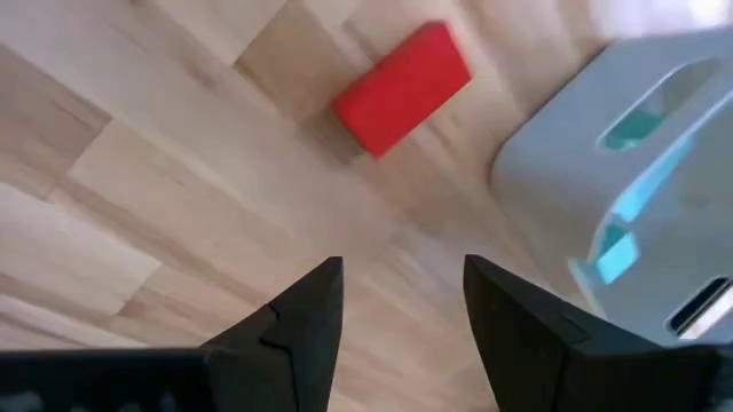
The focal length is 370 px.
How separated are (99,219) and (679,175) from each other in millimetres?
371

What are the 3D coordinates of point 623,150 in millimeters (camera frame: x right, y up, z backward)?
(104, 24, -154)

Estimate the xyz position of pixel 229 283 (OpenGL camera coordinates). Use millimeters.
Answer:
(-73, -39, -188)

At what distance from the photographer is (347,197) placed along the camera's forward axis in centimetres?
19.3

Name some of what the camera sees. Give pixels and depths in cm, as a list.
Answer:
- red block (400, 85): 16.1 cm
- greyish-white bin (550, 172): 17.4 cm

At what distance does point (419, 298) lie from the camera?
244 millimetres

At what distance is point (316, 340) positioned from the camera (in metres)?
0.074

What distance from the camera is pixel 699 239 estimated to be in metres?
0.291

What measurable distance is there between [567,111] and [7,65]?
0.772 ft

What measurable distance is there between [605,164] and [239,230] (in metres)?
0.166

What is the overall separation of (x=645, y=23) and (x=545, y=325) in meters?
0.239

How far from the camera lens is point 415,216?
0.705ft

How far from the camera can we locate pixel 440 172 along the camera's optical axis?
0.208m

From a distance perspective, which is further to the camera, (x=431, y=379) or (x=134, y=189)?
(x=431, y=379)

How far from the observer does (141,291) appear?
0.173 m

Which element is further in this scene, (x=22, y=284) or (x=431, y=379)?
(x=431, y=379)

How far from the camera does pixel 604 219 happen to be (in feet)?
0.469

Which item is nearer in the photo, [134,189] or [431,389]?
[134,189]
